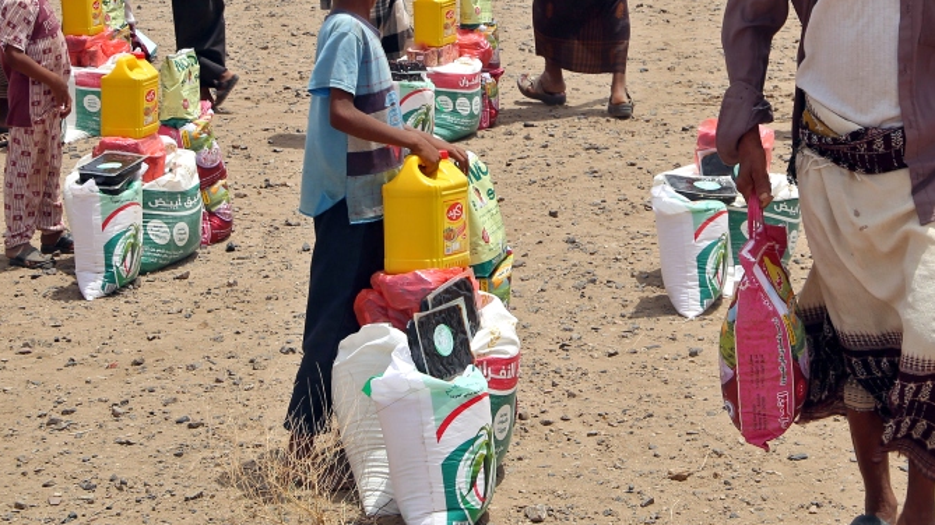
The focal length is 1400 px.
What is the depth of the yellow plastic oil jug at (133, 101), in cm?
537.9
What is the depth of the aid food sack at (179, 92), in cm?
588.3
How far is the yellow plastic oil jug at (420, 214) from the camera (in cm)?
353.5
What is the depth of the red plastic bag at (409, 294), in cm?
351.2
